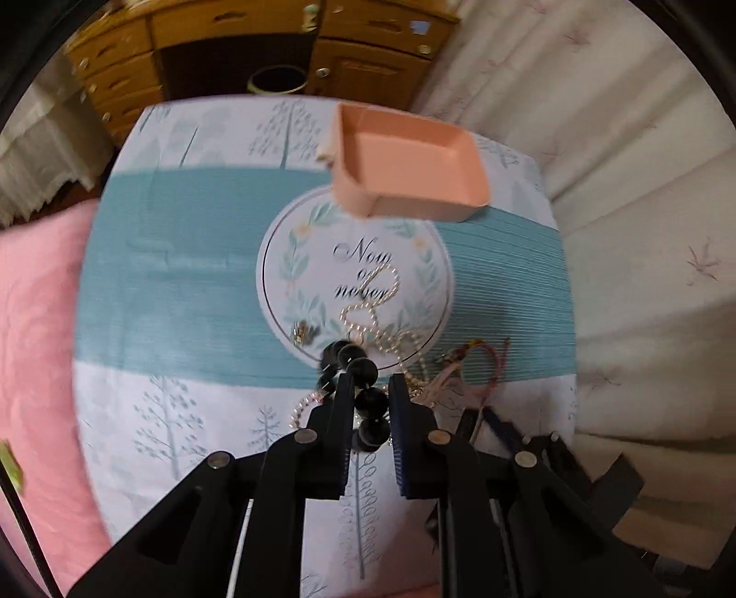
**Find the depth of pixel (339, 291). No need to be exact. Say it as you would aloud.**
eleven inches

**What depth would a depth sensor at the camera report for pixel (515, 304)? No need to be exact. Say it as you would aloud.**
thirteen inches

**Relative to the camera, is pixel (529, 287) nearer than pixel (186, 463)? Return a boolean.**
false

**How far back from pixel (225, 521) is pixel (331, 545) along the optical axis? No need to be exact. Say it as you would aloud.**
seven inches

